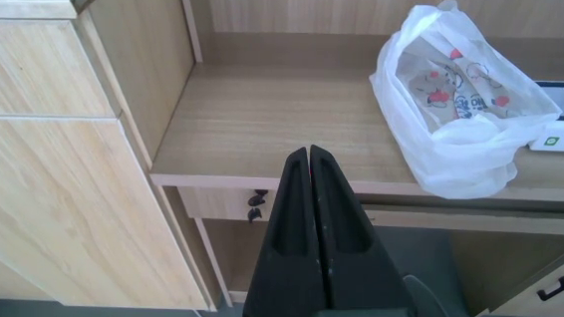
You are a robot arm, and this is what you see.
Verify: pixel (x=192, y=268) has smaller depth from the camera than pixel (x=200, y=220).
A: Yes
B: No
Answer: B
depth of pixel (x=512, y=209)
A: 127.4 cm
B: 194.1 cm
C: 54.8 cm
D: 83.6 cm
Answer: C
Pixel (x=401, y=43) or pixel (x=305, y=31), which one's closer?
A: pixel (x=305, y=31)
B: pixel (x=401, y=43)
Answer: B
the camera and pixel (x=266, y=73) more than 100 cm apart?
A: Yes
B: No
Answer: B
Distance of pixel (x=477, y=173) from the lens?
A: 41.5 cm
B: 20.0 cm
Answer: A
